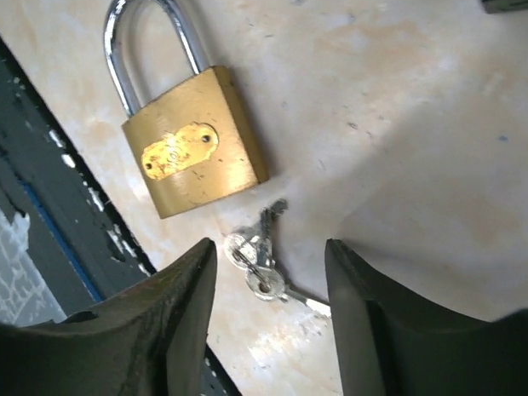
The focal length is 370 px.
Relative to the camera, the brass padlock at column 192, row 155 sits at a depth of 15 cm.
Measured left/right from the fingertips, the brass padlock at column 192, row 155 sits 3 cm left.
